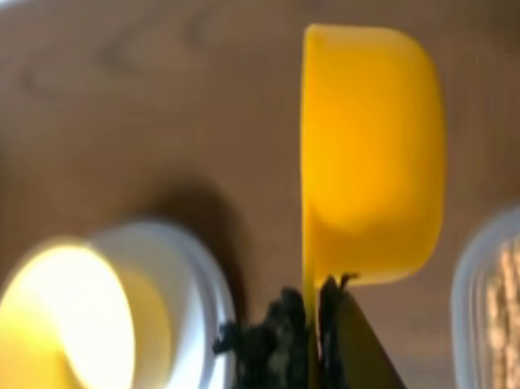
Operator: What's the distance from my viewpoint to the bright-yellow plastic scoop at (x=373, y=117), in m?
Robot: It's roughly 0.102 m from the lens.
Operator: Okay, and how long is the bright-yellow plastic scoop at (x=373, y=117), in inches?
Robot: About 2.1 in, I think.
